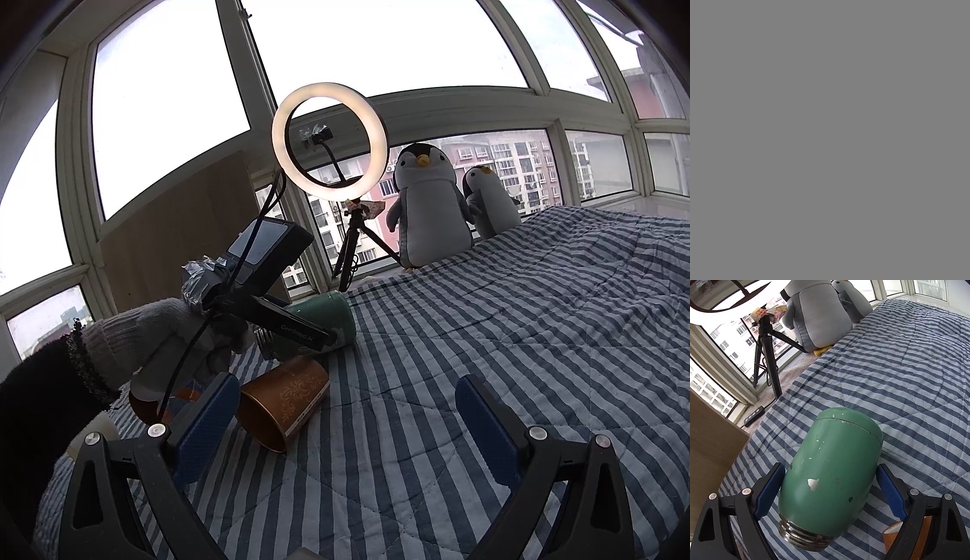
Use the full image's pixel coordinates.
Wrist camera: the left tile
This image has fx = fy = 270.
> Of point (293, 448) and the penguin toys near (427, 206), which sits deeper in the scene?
Probably the penguin toys near (427, 206).
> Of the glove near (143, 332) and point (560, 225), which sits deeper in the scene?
Probably point (560, 225).
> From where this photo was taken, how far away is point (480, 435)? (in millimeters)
Depth: 79mm.
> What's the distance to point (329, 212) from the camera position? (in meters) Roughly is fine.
Estimated at 0.65m.
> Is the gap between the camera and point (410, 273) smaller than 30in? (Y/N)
Y
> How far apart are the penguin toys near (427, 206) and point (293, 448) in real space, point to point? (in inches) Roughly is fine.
Best guess: 21in.
